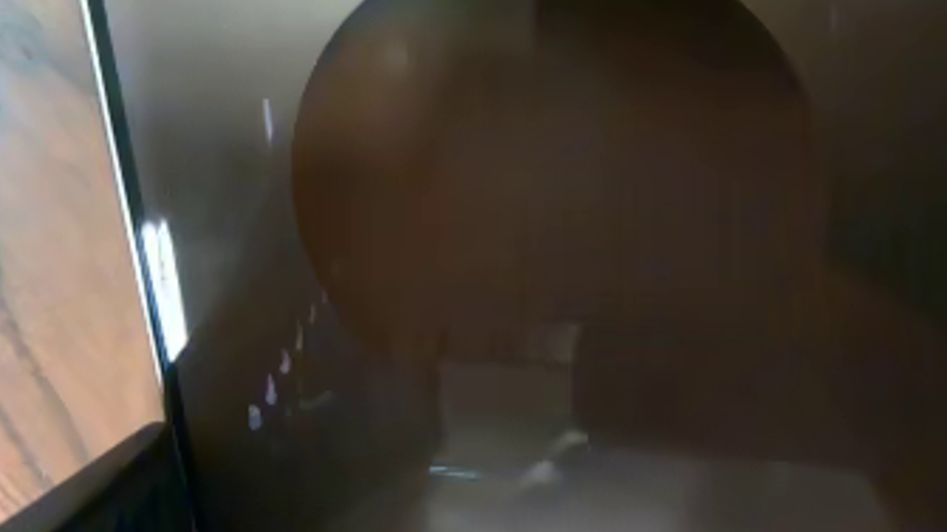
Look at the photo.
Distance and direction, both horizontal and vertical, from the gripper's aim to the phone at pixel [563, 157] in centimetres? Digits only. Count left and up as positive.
+0, +4
